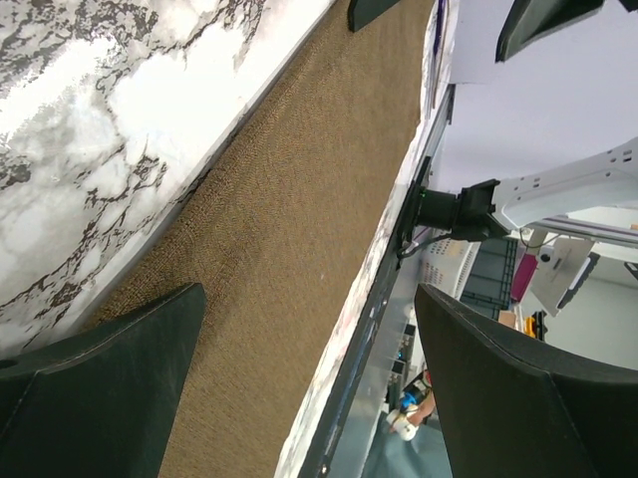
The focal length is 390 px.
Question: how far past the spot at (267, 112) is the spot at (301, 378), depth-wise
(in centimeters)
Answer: 13.3 cm.

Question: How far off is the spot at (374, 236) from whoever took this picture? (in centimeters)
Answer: 44.4 cm.

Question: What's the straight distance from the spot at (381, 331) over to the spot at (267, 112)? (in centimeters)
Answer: 53.2 cm.

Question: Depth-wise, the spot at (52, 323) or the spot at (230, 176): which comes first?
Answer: The spot at (52, 323).

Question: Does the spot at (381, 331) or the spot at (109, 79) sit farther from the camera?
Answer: The spot at (381, 331).

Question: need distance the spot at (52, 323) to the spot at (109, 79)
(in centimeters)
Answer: 6.5 cm.

